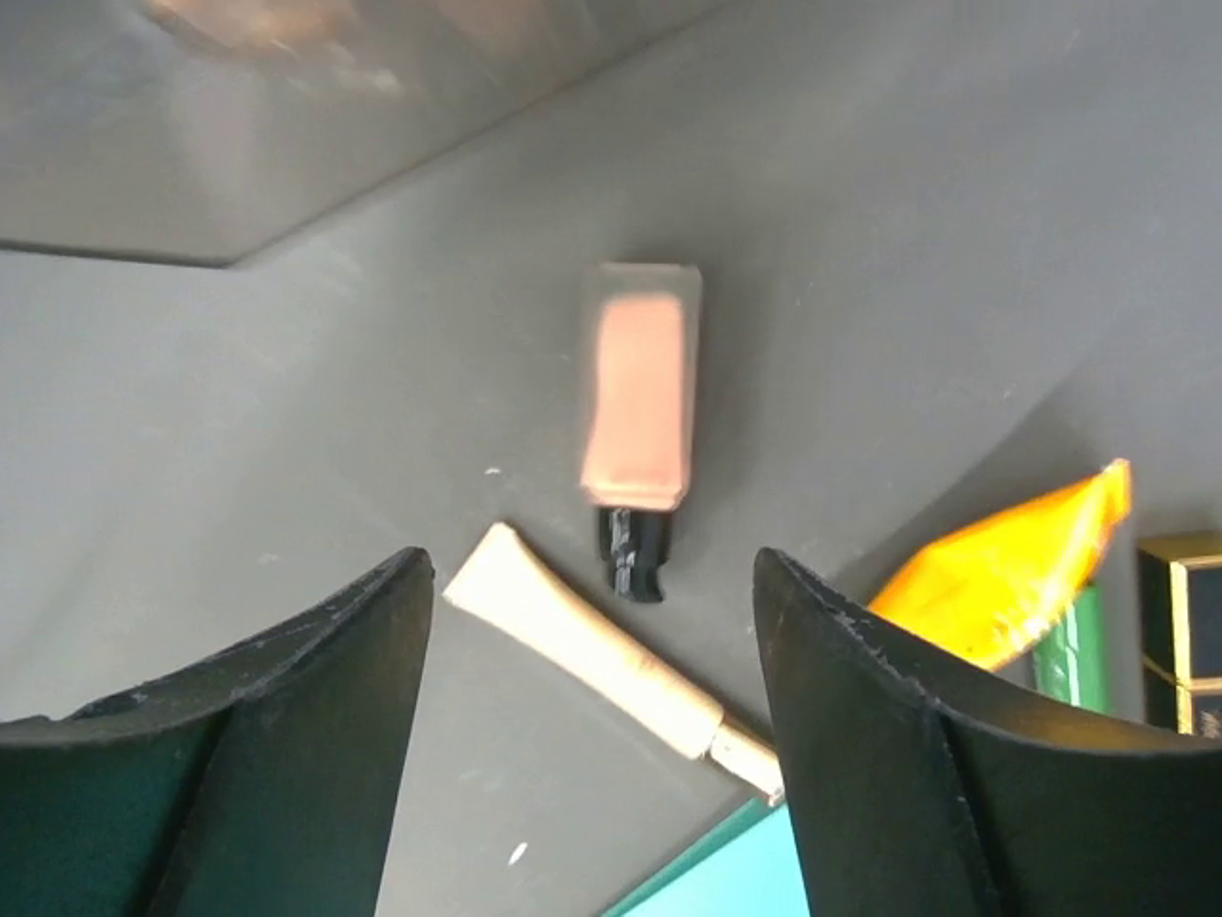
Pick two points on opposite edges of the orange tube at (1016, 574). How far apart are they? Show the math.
Real size ≈ 3.5 cm
Edge pixels: (990, 517), (1044, 635)
Size in pixels = √((1044 − 990)² + (635 − 517)²) = 130 px
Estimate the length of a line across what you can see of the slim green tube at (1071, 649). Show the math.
Real size ≈ 2.0 cm
Edge pixels: (1031, 653), (1103, 647)
Size in pixels = √((1103 − 1031)² + (653 − 647)²) = 72 px
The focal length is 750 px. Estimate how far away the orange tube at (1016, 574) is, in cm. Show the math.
Depth = focal length × real size ÷ size in pixels = 750 × 3.5 ÷ 130 = 20.2 cm
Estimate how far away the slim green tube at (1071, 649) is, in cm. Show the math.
Depth = focal length × real size ÷ size in pixels = 750 × 2.0 ÷ 72 = 20.8 cm
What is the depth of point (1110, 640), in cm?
22.6
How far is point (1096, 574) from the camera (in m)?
0.224
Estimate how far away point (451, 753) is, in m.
0.269
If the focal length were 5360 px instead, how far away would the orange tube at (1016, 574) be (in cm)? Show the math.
Depth = focal length × real size ÷ size in pixels = 5360 × 3.5 ÷ 130 = 144.3 cm
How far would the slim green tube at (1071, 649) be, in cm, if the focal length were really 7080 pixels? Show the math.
Depth = focal length × real size ÷ size in pixels = 7080 × 2.0 ÷ 72 = 196.7 cm
